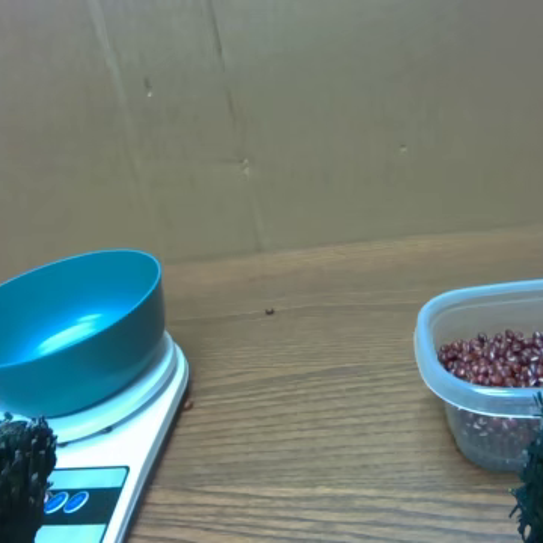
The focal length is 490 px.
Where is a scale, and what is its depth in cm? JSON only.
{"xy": [110, 436], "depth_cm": 34.2}
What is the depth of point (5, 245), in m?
0.710
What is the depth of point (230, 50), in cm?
55.2
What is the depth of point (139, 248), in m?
0.681
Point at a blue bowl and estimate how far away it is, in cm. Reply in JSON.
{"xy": [41, 311], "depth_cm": 43.7}
